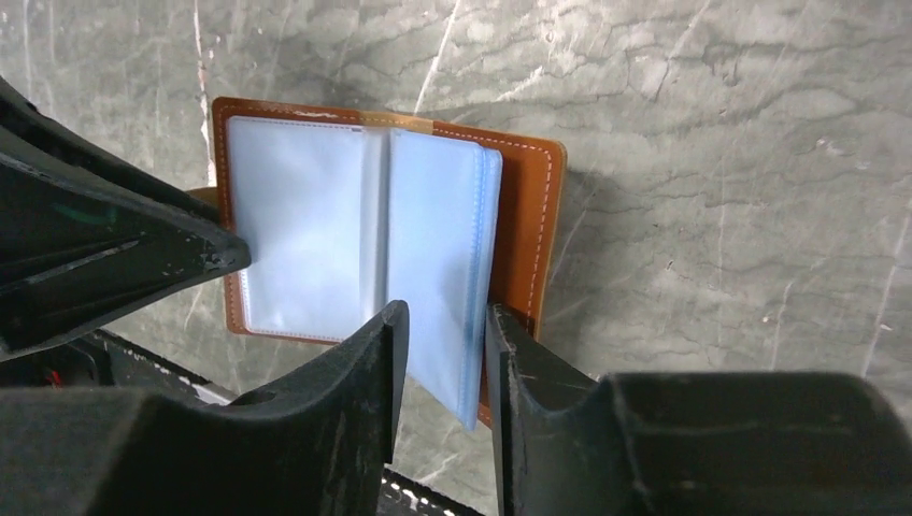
Fingertips: closer than 4.6 inches to the wallet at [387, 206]?
Yep.

